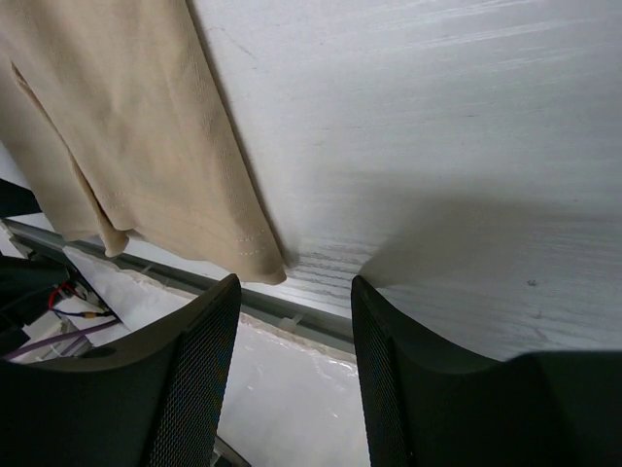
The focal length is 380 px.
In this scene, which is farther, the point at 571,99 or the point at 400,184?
the point at 400,184

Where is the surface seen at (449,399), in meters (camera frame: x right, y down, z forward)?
(0.017, 0.020, 0.047)

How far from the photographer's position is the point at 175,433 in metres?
0.077

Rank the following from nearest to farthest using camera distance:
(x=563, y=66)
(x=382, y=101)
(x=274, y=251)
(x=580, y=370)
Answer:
(x=580, y=370)
(x=563, y=66)
(x=382, y=101)
(x=274, y=251)

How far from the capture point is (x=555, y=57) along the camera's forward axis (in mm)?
70

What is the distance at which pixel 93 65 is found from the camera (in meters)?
0.155

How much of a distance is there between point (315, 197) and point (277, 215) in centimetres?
2.4

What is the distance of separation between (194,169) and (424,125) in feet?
0.319

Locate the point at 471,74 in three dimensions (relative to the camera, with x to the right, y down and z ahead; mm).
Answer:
(34, -35, 80)

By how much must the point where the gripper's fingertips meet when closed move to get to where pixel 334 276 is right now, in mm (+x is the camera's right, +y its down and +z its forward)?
(16, -1, 6)

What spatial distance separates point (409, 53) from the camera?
84 millimetres

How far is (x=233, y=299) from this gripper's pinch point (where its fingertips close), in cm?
2.8

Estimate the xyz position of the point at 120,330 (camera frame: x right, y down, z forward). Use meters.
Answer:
(-0.235, 0.112, 0.467)

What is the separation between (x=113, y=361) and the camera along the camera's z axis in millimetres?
65

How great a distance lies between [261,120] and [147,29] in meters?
0.049

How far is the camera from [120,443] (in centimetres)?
6.0

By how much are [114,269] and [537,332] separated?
306 mm

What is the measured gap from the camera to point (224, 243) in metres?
0.173

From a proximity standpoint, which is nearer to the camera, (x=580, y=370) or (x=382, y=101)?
(x=580, y=370)

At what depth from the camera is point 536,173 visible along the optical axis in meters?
0.085

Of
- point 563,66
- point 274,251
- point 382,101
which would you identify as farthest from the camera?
point 274,251

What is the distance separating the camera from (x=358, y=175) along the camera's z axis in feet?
0.377

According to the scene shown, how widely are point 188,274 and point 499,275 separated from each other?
20.2cm

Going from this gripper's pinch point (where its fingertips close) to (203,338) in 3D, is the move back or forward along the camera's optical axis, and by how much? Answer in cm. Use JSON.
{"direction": "back", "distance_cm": 5.4}

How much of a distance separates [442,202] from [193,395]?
0.080 m

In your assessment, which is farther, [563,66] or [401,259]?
[401,259]

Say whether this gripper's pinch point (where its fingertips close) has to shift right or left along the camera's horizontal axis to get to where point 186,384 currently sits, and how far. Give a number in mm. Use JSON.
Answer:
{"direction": "left", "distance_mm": 21}
